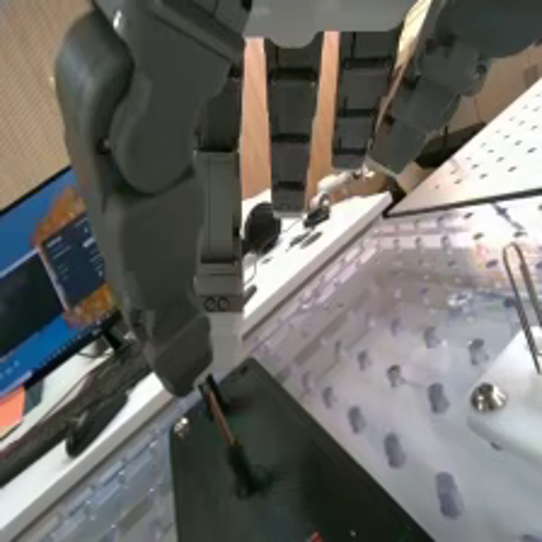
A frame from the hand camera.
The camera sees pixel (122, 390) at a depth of 63.7 centimeters.
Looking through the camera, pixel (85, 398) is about 71.2 centimeters away.
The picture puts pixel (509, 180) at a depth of 24.6 centimeters.
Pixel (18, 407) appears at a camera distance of 76.9 centimeters.
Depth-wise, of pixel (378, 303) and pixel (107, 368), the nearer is pixel (378, 303).
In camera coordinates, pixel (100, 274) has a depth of 83.8 centimeters.
